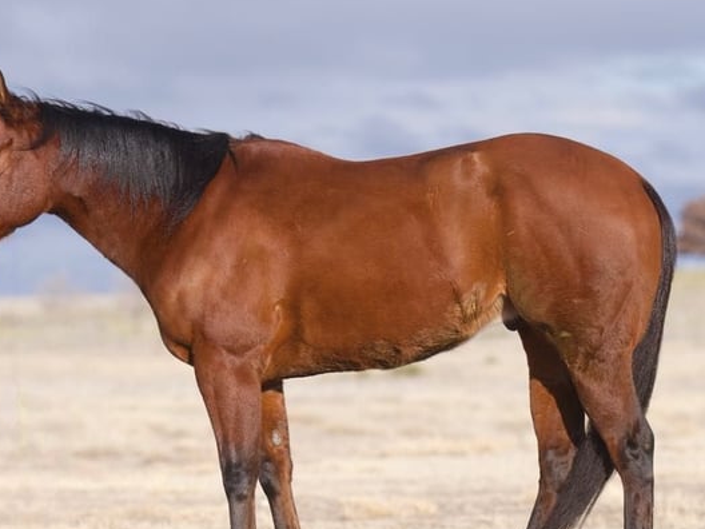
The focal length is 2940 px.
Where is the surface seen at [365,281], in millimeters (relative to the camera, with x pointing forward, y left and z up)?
(16127, -70, -92)

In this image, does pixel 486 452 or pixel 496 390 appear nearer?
pixel 486 452

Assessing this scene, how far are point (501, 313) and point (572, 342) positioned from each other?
517 millimetres

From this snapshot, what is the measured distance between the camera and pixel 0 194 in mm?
16782

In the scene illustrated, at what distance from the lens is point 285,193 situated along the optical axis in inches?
659

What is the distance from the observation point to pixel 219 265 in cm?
1632

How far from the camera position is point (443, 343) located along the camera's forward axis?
16393mm

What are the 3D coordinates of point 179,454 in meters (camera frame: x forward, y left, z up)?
(46.97, 2.77, -3.05)

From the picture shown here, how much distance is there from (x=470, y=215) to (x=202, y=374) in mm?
1758

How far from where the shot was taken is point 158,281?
1669 cm

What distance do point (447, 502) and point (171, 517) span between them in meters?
3.92

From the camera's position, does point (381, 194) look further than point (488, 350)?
No

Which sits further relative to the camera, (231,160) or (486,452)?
(486,452)

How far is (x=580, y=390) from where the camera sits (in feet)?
53.0

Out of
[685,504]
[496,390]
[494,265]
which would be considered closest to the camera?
[494,265]

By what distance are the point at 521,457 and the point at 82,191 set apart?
26125 millimetres

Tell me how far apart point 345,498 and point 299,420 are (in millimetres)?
20198

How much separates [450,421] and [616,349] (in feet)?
122

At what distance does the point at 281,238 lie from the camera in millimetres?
16359

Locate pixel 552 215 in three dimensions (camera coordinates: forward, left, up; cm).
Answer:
(1581, -107, 26)

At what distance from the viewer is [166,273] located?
54.5 ft

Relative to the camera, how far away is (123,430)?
51616 mm

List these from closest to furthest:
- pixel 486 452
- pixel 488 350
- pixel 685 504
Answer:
1. pixel 685 504
2. pixel 486 452
3. pixel 488 350
